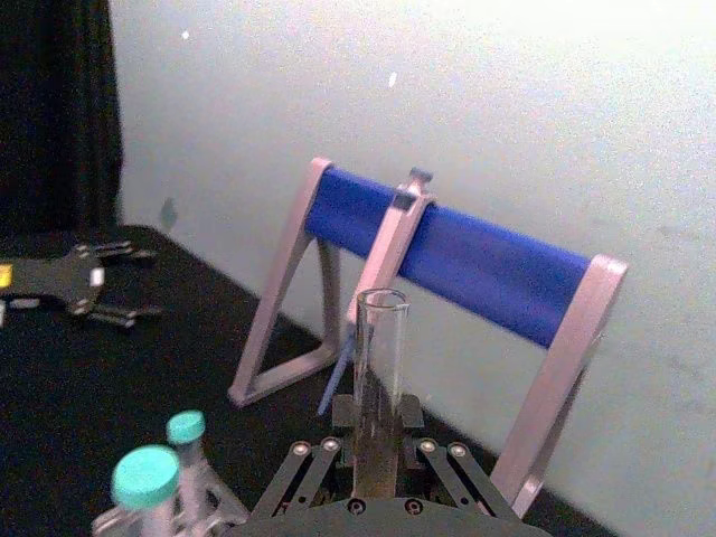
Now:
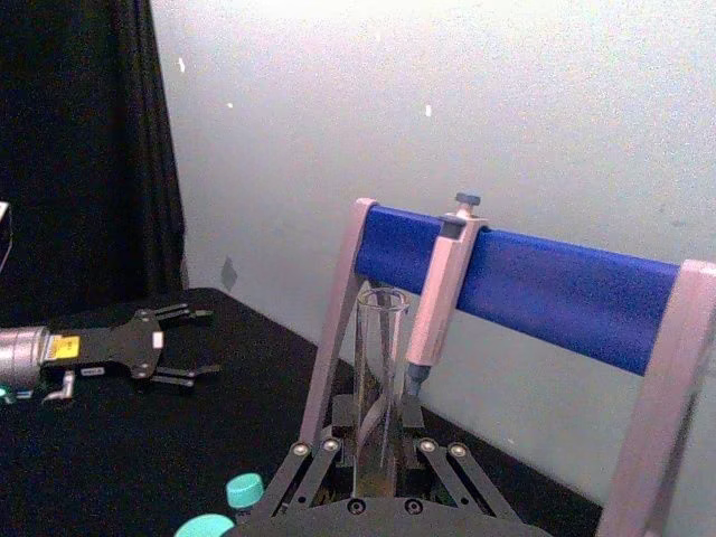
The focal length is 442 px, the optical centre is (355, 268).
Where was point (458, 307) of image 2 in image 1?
[399, 273]
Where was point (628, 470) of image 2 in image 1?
[523, 422]
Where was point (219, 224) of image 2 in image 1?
[162, 162]
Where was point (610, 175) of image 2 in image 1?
[546, 167]
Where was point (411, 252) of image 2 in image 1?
[361, 218]
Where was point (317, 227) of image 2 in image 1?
[267, 179]
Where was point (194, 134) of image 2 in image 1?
[139, 61]
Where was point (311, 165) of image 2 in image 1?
[267, 114]
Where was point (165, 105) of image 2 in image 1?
[106, 22]
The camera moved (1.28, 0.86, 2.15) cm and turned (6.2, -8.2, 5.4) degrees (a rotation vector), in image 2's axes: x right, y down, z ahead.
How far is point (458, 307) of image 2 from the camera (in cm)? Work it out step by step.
Same point in image 1: (399, 273)
Lens distortion: small
With the camera's turn undone = (399, 273) rotated by (-6.2, 8.2, -5.4) degrees = (467, 314)
Shift in x = 467 - 458 = 9 px, too small to triangulate
Depth: about 35.0 cm
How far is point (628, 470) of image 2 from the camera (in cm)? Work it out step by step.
Same point in image 1: (523, 422)
Lens distortion: small
With the camera's turn undone = (523, 422) rotated by (-6.2, 8.2, -5.4) degrees = (628, 470)
Shift in x = 628 - 628 = 0 px, too small to triangulate
Depth: about 25.8 cm
